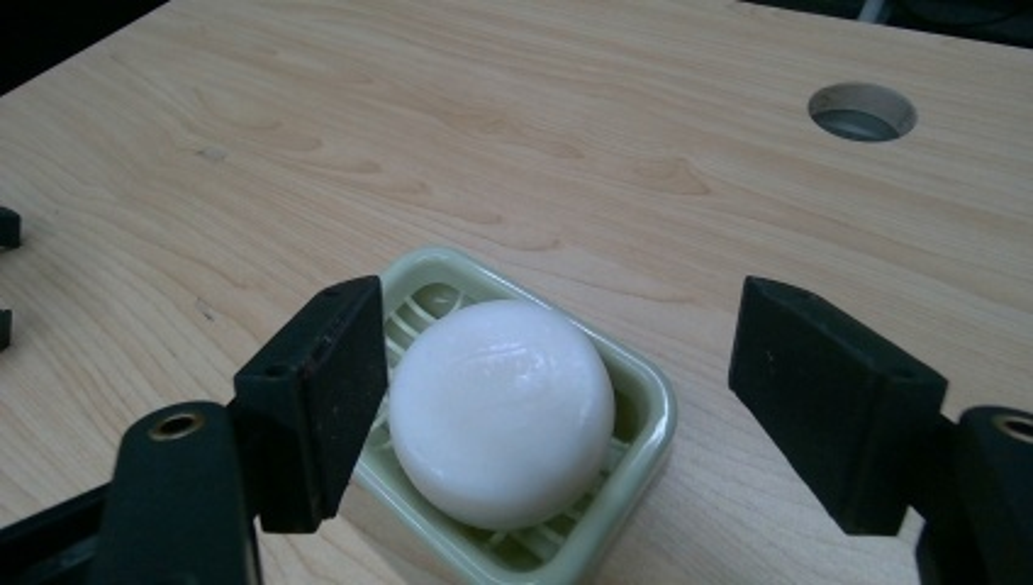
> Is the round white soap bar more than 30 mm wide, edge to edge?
yes
